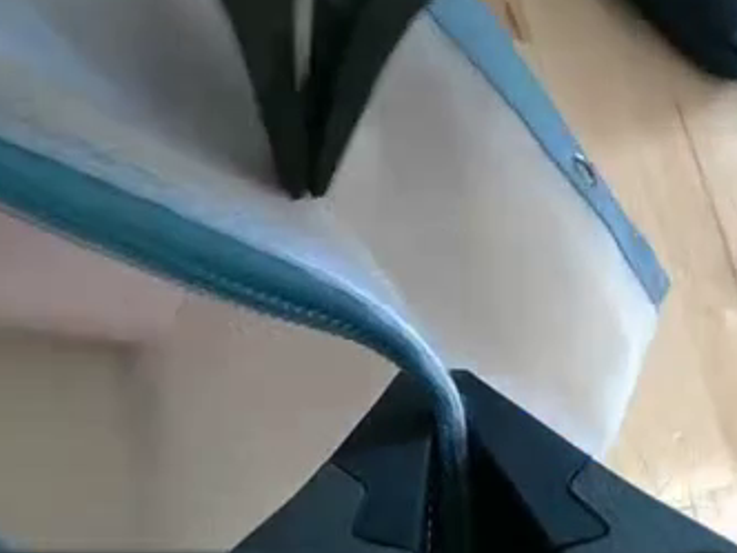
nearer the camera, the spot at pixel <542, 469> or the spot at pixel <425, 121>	The spot at pixel <542, 469>.
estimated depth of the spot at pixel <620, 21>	33 centimeters.
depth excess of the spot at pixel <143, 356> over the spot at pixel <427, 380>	7 centimeters.
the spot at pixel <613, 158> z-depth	29 centimeters.
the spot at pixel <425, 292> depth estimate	22 centimeters.
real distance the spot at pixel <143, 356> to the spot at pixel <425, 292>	9 centimeters.
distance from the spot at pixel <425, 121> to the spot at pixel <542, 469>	18 centimeters.
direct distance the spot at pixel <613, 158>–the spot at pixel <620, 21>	8 centimeters.
